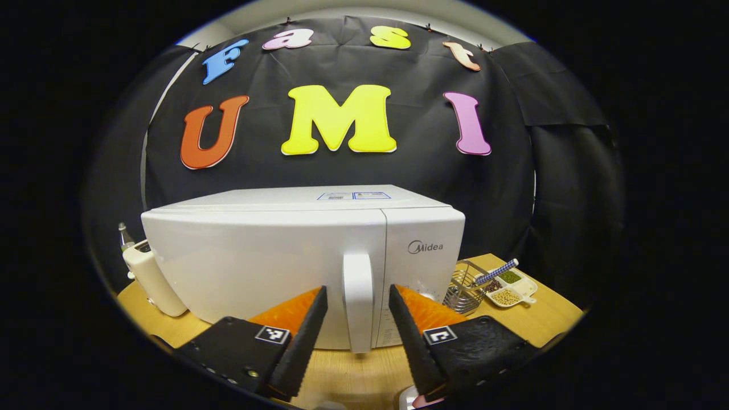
- front-most of the door handle at (359, 302), the control panel at (424, 267): The door handle
- est. distance the surface at (383, 182) to the control panel at (424, 267): 0.42 m
- which farther the surface at (383, 182) vs the white microwave oven at (285, 256): The surface at (383, 182)
- the surface at (227, 160) distance from viewpoint: 0.45 m
- the white microwave oven at (285, 256) distance from the door handle at (359, 302): 0.07 m
- measured depth of the surface at (287, 320): 0.08 m
- depth to the surface at (207, 218): 0.12 m
- depth reading for the surface at (317, 273): 0.14 m
